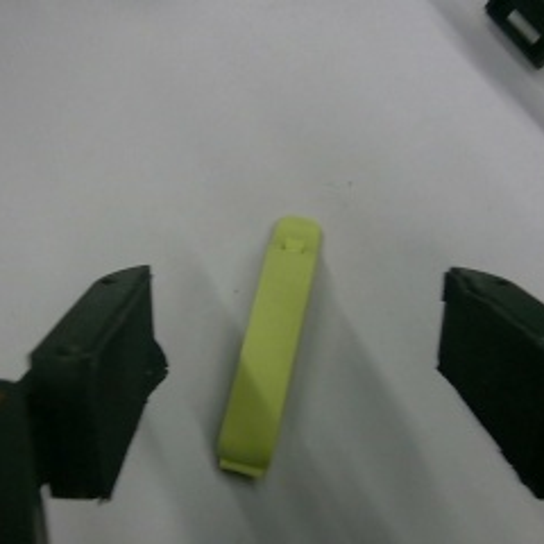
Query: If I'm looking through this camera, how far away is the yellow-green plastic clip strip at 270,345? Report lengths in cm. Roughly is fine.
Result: roughly 12 cm
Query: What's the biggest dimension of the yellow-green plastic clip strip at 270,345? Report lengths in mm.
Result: roughly 69 mm
